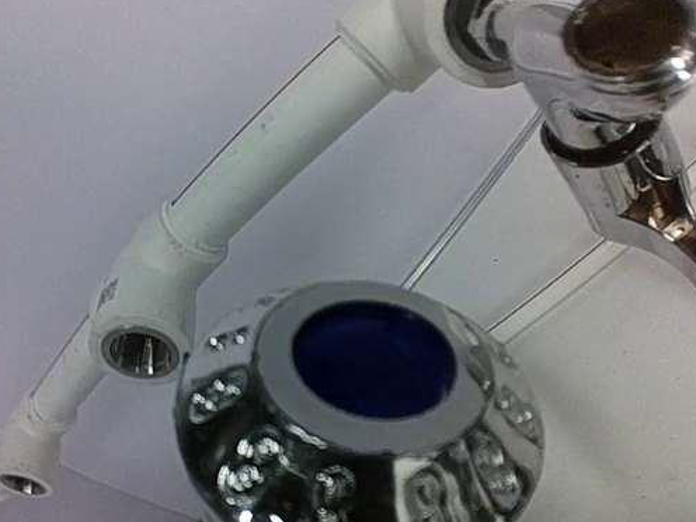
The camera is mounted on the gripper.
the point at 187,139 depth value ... 556 mm
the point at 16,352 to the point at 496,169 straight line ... 767 mm
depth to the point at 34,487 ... 211 mm
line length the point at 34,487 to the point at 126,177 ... 416 mm
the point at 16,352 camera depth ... 551 mm
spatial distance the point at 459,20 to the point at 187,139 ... 512 mm
